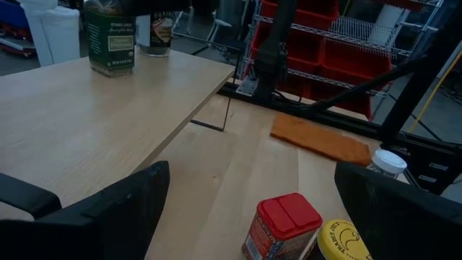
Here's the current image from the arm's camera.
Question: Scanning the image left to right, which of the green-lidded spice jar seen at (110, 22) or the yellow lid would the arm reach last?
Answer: the yellow lid

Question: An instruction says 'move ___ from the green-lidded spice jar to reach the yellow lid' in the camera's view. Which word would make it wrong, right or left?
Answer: left

